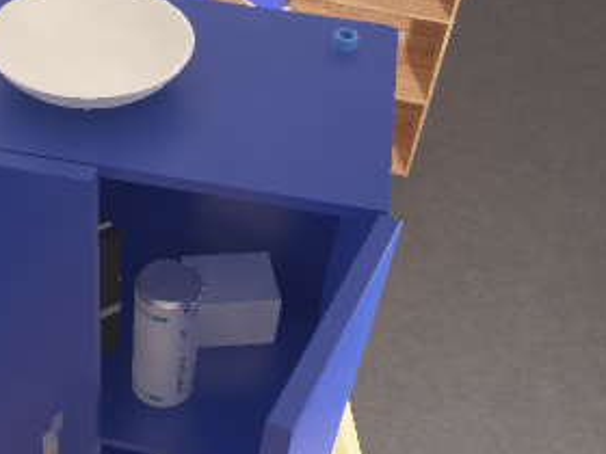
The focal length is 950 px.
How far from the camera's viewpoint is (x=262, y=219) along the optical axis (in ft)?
2.823

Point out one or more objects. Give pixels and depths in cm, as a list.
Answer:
- bowl (89,44): 65.1 cm
- can (165,331): 72.4 cm
- box (236,299): 82.2 cm

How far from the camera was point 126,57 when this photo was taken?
2.117ft

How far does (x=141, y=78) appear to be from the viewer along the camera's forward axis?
0.629m

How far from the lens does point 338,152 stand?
606 mm

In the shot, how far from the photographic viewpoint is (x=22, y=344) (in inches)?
26.32

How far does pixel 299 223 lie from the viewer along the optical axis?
0.860 metres

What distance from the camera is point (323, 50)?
688 millimetres
